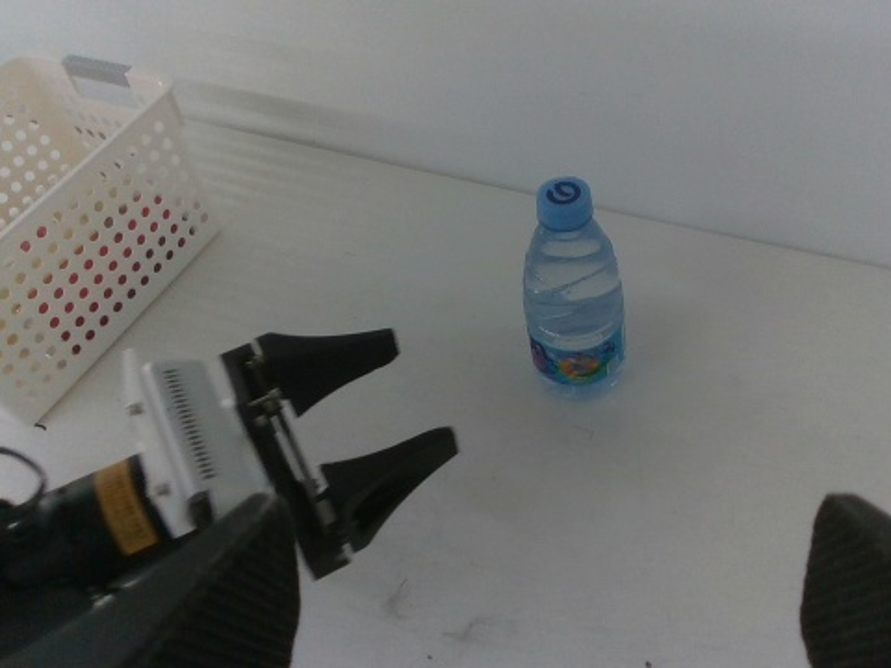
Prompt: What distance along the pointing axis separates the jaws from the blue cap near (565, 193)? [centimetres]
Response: Roughly 36.4 cm.

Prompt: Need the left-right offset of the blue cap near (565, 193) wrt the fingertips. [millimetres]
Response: Right: 25 mm.

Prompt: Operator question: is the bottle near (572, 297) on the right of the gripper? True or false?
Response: True.

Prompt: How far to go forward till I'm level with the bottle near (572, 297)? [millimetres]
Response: Roughly 383 mm.

